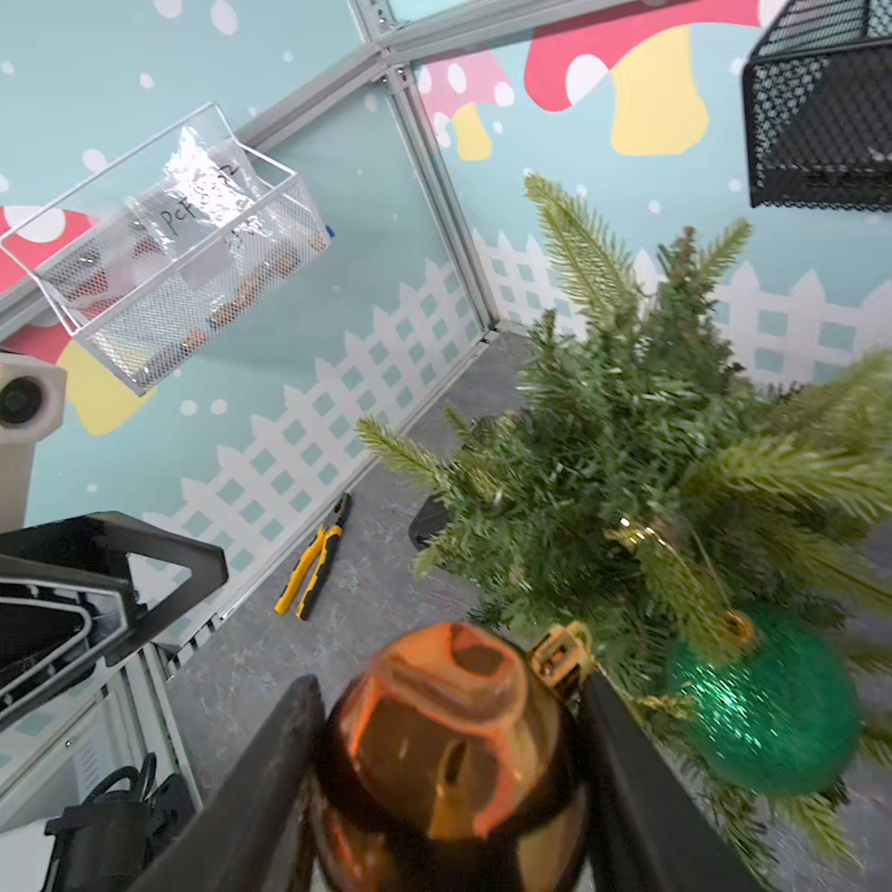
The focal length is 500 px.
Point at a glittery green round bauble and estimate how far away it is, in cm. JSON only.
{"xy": [776, 729], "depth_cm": 15.7}
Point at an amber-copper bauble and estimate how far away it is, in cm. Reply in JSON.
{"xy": [449, 778], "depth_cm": 6.7}
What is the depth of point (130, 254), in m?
0.516
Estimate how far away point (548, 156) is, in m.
0.611
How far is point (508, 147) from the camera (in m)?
0.643
